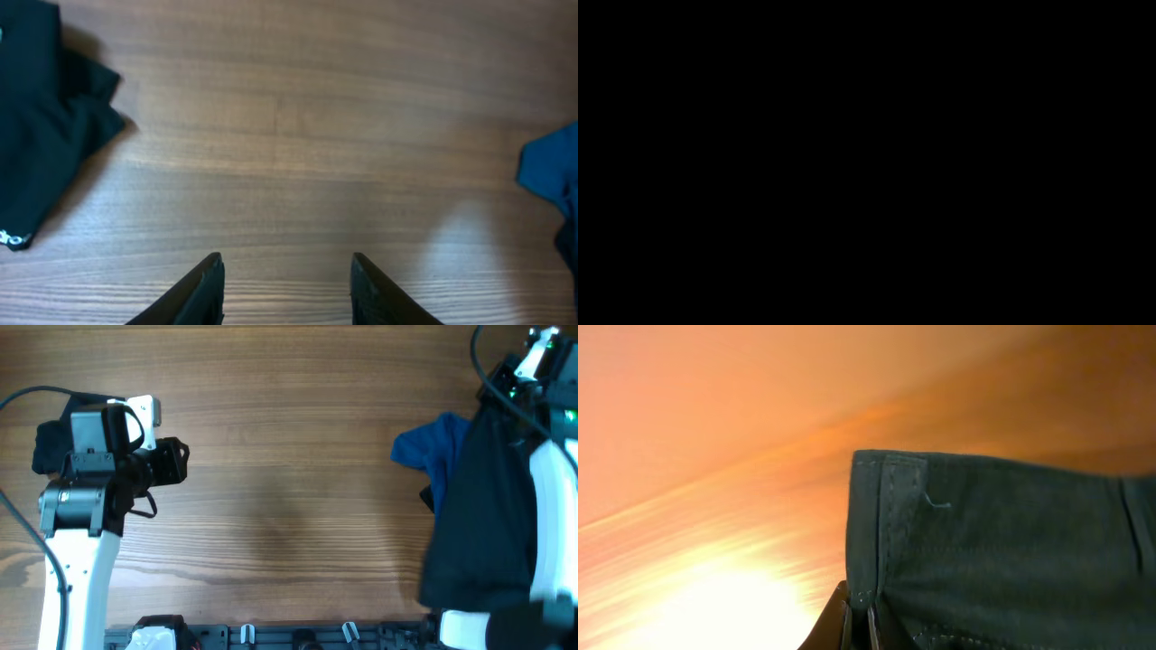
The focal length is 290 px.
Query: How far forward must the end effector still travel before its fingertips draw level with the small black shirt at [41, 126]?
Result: 7.2 inches
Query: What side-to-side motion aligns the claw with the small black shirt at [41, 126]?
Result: left by 9.0 inches
